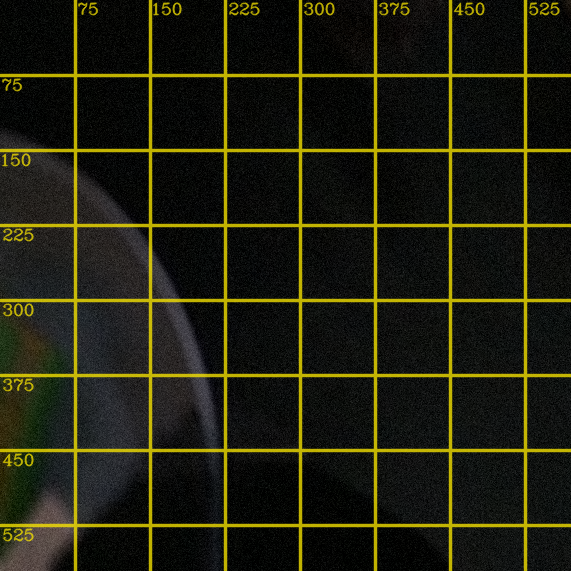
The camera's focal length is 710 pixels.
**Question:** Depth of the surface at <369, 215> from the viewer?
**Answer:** about 222 millimeters

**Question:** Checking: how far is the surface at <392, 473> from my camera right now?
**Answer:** about 202 millimeters

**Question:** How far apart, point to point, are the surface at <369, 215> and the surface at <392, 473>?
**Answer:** about 59 millimeters

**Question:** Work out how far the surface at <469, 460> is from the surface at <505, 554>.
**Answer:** about 21 millimeters

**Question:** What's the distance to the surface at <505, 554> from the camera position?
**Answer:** about 197 millimeters

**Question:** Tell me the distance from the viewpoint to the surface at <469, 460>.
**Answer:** about 204 millimeters

